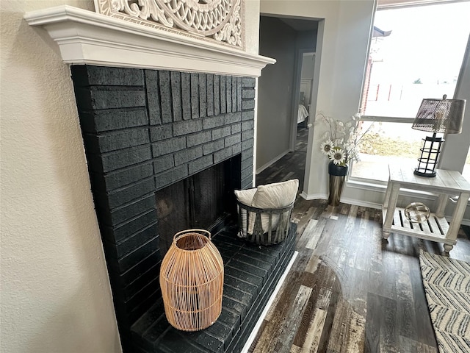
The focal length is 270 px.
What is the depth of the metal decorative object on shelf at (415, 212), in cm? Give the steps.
Opposite edges: (404, 212), (430, 212)
True span ~ 25.0 cm
Apparent span = 430 - 404 = 26 px
Depth = focal length * true span / apparent span = 270 * 25.0 / 26 = 259.6 cm
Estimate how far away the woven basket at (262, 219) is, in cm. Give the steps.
Opposite edges: (238, 222), (291, 222)
True span ~ 35.8 cm
Apparent span = 291 - 238 = 53 px
Depth = focal length * true span / apparent span = 270 * 35.8 / 53 = 182.4 cm
